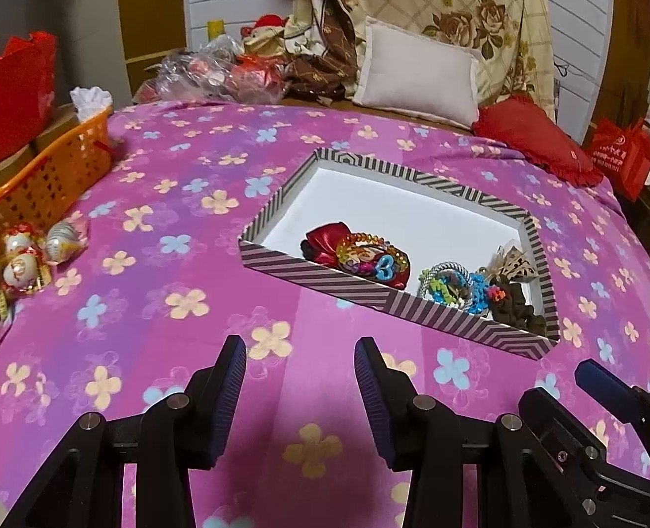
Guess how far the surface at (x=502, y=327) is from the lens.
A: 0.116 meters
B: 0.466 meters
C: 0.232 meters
C
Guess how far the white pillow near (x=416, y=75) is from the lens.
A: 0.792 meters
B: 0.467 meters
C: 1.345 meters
A
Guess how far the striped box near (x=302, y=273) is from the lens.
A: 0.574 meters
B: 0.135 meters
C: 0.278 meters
C
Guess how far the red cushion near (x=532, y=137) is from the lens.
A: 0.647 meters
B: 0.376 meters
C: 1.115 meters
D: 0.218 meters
A
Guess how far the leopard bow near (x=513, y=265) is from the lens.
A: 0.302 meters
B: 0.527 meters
A
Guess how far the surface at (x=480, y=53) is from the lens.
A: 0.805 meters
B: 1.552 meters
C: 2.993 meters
A
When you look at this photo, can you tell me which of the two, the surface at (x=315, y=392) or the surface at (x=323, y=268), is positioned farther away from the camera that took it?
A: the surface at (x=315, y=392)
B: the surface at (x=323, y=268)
B
